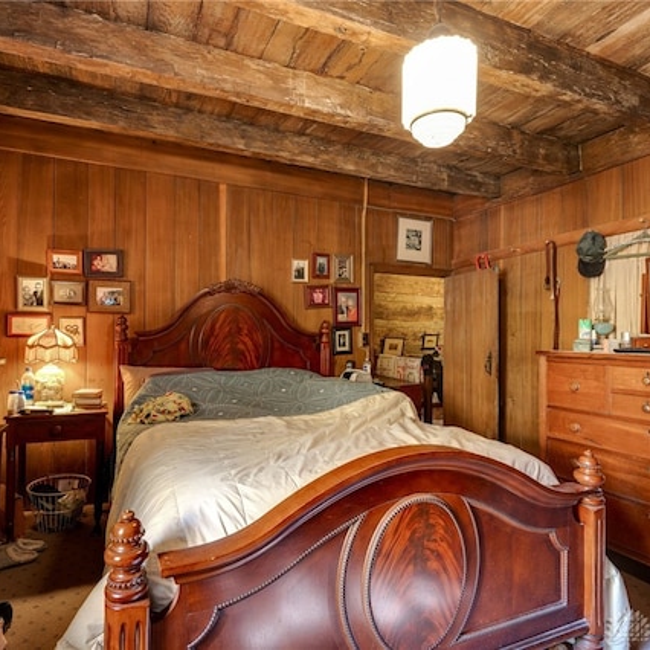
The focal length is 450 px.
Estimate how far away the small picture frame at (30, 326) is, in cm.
303.9
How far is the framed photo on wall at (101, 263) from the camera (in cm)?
320.7
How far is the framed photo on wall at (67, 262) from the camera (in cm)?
312.7
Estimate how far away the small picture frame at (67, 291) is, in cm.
313.7
